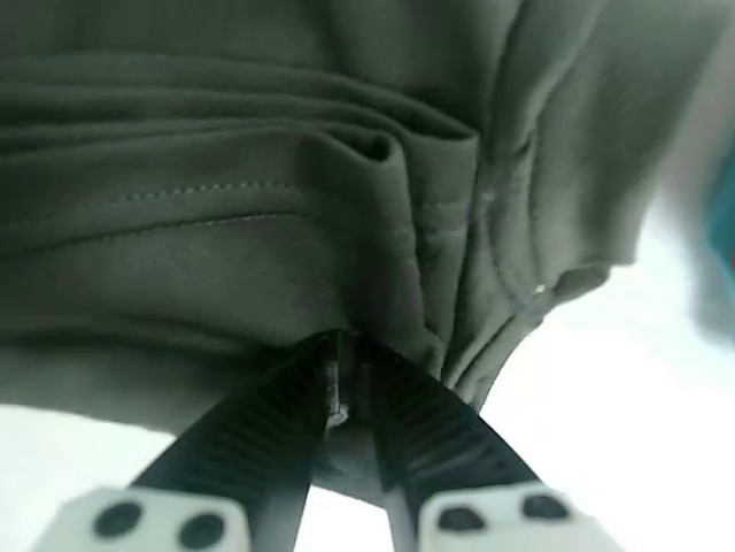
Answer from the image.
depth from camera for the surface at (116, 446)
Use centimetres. ~13.6 centimetres
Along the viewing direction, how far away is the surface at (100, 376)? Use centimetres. ~13.0 centimetres
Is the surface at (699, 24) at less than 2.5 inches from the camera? no
